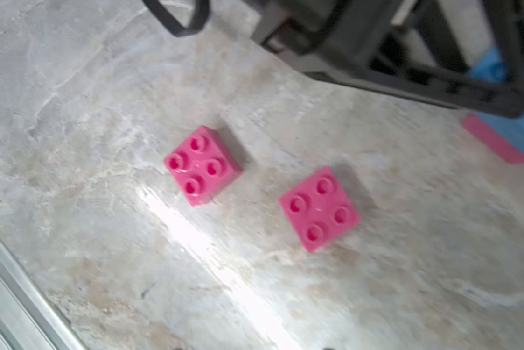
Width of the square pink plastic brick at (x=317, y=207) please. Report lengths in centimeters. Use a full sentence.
The breadth of the square pink plastic brick at (x=317, y=207) is about 3.1 cm.
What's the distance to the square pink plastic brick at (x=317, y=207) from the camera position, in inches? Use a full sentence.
The square pink plastic brick at (x=317, y=207) has a depth from the camera of 6.4 in.
